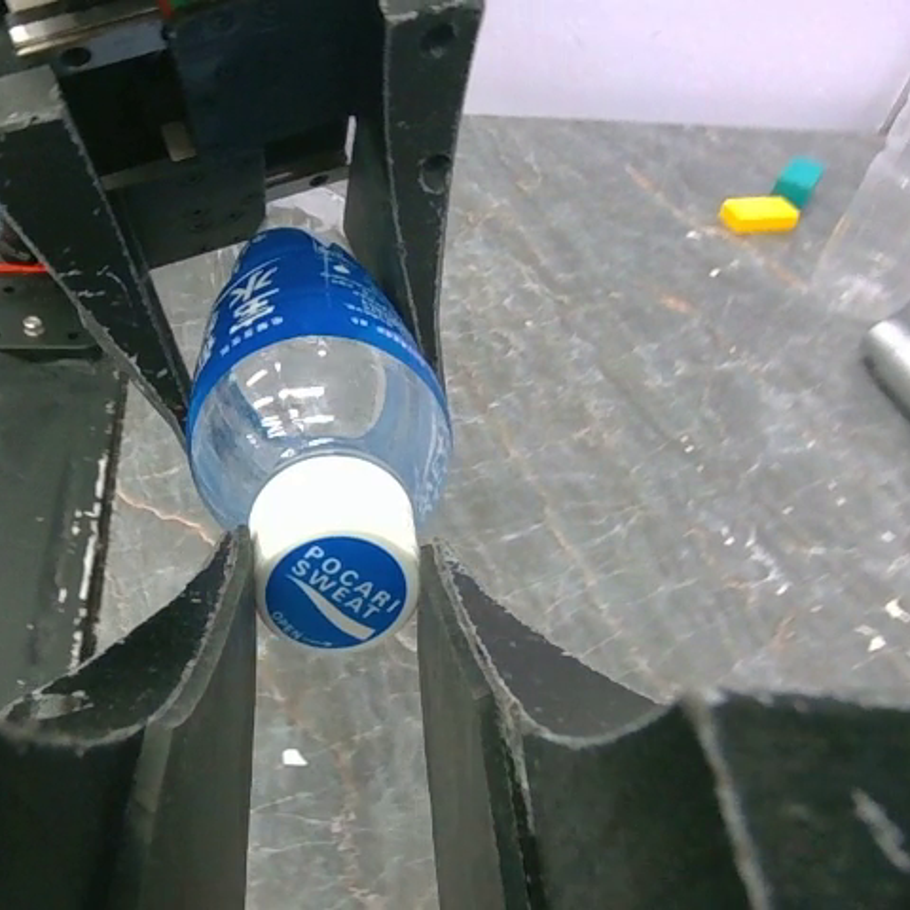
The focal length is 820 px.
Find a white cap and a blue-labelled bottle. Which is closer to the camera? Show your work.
White cap: pixel (330, 512), depth: about 13.7 cm
Blue-labelled bottle: pixel (319, 425), depth: about 15.8 cm
Comparison: 13.7 < 15.8
Closer to the camera: white cap
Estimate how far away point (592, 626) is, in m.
0.346
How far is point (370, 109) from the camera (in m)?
0.183
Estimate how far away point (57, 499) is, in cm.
36.6
